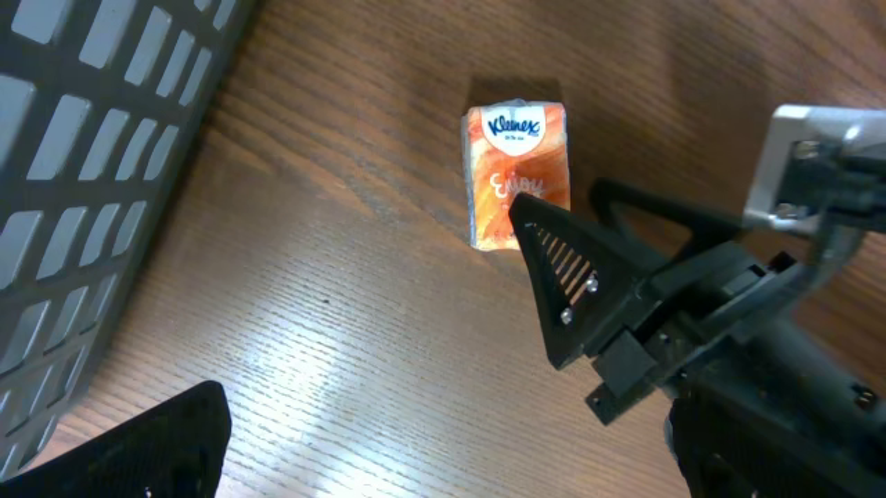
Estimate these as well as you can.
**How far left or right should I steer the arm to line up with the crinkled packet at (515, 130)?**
Right by 36mm

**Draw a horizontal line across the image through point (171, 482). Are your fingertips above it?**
Yes

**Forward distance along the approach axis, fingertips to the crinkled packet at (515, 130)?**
164mm

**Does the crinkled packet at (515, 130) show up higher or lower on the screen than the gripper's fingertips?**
Higher

